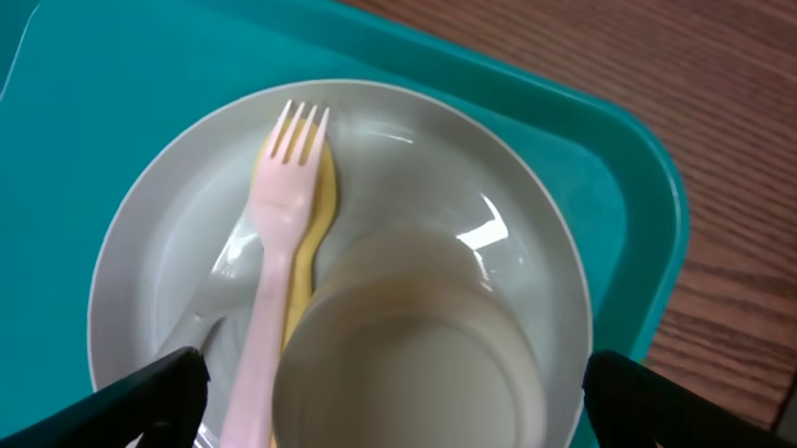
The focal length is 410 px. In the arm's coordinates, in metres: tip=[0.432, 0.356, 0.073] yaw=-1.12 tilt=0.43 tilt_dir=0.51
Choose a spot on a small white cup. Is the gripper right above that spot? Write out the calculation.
Small white cup: at (417, 316)
Going straight down, the gripper lands at: (394, 370)
Offset right in the picture ≈ 0.006 m
Offset up in the picture ≈ 0.016 m
Picture right, in the arm's axes = (cos(yaw), sin(yaw)) = (cos(-1.12), sin(-1.12)) = (0.436, -0.900)
Picture up, in the arm's axes = (-sin(yaw), cos(yaw)) = (0.900, 0.436)
Move = offset right * picture right + offset up * picture up = 0.006 * (0.436, -0.900) + 0.016 * (0.900, 0.436) = (0.017, 0.002) m
Goal = tip + move = (0.432, 0.356) + (0.017, 0.002) = (0.449, 0.358) m
Length of the move = sqrt(0.017^2 + 0.002^2) = 0.017 m
Lined up (within 0.02 m)? 0.017 < 0.02, so yes
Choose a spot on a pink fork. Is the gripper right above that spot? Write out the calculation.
Pink fork: at (280, 237)
Going straight down, the gripper lands at: (394, 370)
Offset right in the picture ≈ -0.045 m
Offset up in the picture ≈ 0.029 m
Picture right, in the arm's axes = (cos(yaw), sin(yaw)) = (cos(-1.12), sin(-1.12)) = (0.436, -0.900)
Picture up, in the arm's axes = (-sin(yaw), cos(yaw)) = (0.900, 0.436)
Move = offset right * picture right + offset up * picture up = -0.045 * (0.436, -0.900) + 0.029 * (0.900, 0.436) = (0.006, 0.053) m
Goal = tip + move = (0.432, 0.356) + (0.006, 0.053) = (0.438, 0.409) m
Length of the move = sqrt(0.006^2 + 0.053^2) = 0.053 m
Lined up (within 0.02 m)? 0.053 >= 0.02, so no
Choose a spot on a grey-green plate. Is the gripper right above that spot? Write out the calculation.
Grey-green plate: at (168, 224)
Going straight down, the gripper lands at: (394, 370)
Offset right in the picture ≈ -0.093 m
Offset up in the picture ≈ 0.034 m
Picture right, in the arm's axes = (cos(yaw), sin(yaw)) = (cos(-1.12), sin(-1.12)) = (0.436, -0.900)
Picture up, in the arm's axes = (-sin(yaw), cos(yaw)) = (0.900, 0.436)
Move = offset right * picture right + offset up * picture up = -0.093 * (0.436, -0.900) + 0.034 * (0.900, 0.436) = (-0.010, 0.099) m
Goal = tip + move = (0.432, 0.356) + (-0.010, 0.099) = (0.422, 0.455) m
Length of the move = sqrt((-0.010)^2 + 0.099^2) = 0.100 m
Lined up (within 0.02 m)? 0.100 >= 0.02, so no
